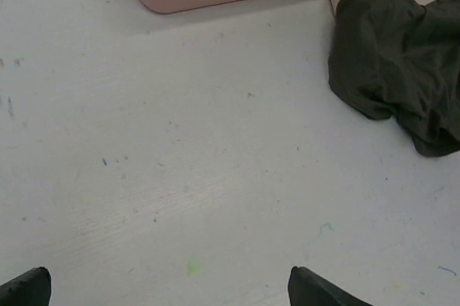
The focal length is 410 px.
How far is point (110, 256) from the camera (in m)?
0.322
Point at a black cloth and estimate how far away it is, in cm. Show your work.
Pixel: (431, 65)
Edge pixels: (423, 6), (423, 154)
Apparent size = 154 − 6 = 148 px
Physical size ≈ 16.4 cm
Depth = focal length × physical size ÷ apparent size = 410 × 16.4 ÷ 148 = 45.4 cm
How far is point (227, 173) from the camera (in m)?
0.370
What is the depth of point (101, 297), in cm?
31.3
